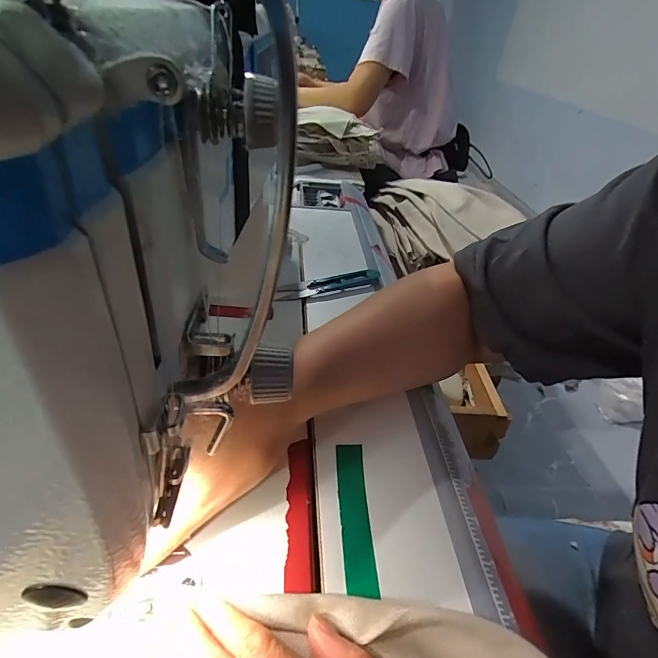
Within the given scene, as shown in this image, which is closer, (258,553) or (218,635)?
(218,635)

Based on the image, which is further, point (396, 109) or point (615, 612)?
point (396, 109)

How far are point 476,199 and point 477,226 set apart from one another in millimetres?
60

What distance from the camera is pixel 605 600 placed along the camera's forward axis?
0.339m

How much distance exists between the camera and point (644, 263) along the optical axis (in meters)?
0.228

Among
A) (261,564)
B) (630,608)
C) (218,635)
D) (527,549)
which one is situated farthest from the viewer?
(527,549)

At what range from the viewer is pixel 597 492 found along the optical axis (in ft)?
3.681

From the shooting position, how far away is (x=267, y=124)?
99mm

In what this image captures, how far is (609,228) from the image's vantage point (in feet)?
0.812

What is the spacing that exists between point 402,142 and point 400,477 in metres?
1.186

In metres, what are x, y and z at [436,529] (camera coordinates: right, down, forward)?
(0.062, 0.117, 0.239)

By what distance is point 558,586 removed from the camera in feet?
1.182

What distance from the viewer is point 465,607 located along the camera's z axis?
20.6cm

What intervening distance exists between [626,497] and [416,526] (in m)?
1.189

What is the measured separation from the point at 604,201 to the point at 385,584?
0.258 meters

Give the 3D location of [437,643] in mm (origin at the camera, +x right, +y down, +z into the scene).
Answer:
(50, 146, 191)

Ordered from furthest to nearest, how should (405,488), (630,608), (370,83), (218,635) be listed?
(370,83), (630,608), (405,488), (218,635)

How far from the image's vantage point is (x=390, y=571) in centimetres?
21.7

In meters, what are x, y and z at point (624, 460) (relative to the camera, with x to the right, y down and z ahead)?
(0.842, 0.376, 1.173)

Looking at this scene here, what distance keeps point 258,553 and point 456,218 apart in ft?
2.610

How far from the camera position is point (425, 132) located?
117.9cm

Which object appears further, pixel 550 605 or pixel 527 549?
pixel 527 549

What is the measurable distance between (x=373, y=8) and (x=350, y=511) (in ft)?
8.806
